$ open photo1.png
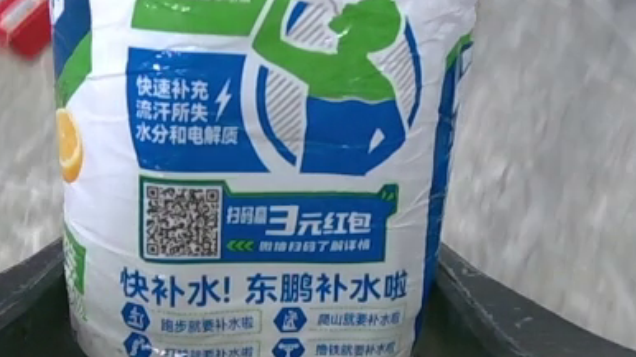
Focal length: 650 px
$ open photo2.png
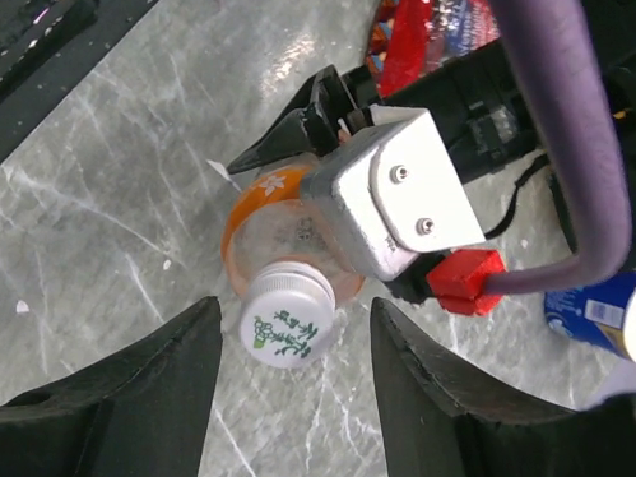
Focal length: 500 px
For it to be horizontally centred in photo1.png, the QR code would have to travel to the right.
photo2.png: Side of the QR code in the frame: right.
